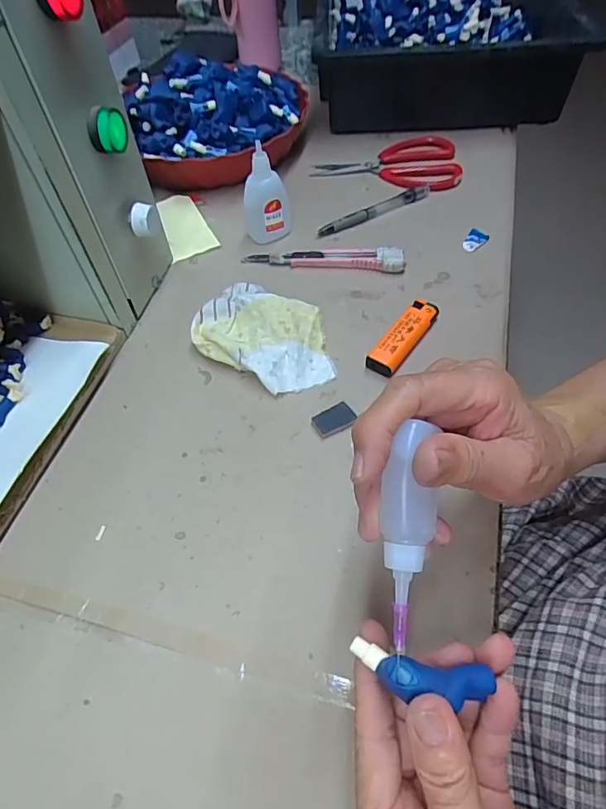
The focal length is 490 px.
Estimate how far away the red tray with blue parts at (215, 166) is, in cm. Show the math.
Opposite edges: (149, 182), (308, 93)
Real size across the line of sight ~ 21.1 cm
Size in the image = sqrt((308 - 149)**2 + (182 - 93)**2) = 182 px
Depth = focal length * real size / size in the image = 490 * 21.1 / 182 = 56.8 cm
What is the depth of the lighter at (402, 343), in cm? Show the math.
Opposite edges: (431, 303), (374, 372)
Real size across the line of sight ~ 7.2 cm
Size in the image = sqrt((431 - 374)**2 + (372 - 303)**2) = 89 px
Depth = focal length * real size / size in the image = 490 * 7.2 / 89 = 39.6 cm
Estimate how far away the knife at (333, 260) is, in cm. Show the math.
Opposite edges: (241, 260), (405, 260)
Real size across the line of sight ~ 15.3 cm
Size in the image = 405 - 241 = 164 px
Depth = focal length * real size / size in the image = 490 * 15.3 / 164 = 45.7 cm
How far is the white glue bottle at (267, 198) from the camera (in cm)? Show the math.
Opposite edges: (258, 140), (271, 243)
Real size across the line of sight ~ 9.7 cm
Size in the image = sqrt((271 - 258)**2 + (243 - 140)**2) = 104 px
Depth = focal length * real size / size in the image = 490 * 9.7 / 104 = 45.7 cm
